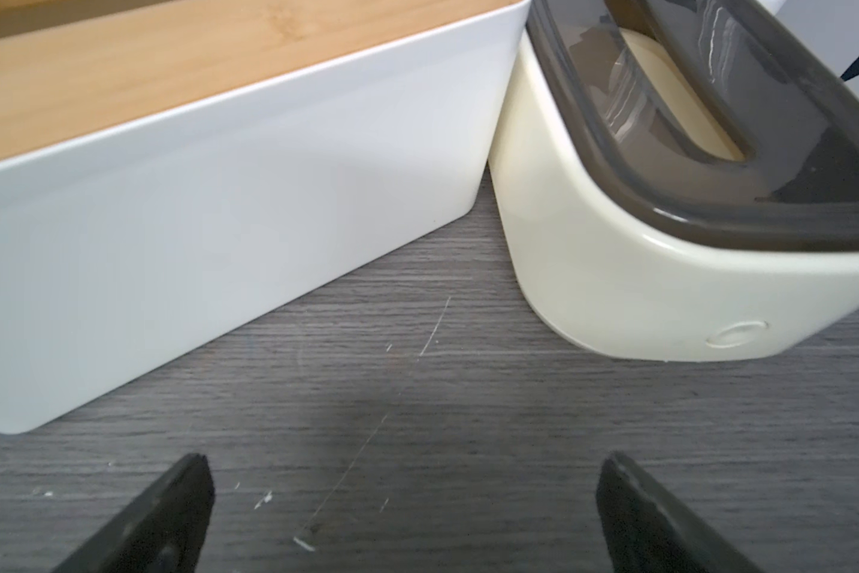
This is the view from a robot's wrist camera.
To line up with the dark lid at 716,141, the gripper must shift right.
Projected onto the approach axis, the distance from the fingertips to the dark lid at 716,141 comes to 6.8 centimeters.
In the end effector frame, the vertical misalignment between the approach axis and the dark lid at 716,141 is 5.7 centimeters up.
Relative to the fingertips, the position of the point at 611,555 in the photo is lower.
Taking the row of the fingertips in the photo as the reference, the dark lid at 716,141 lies above it.
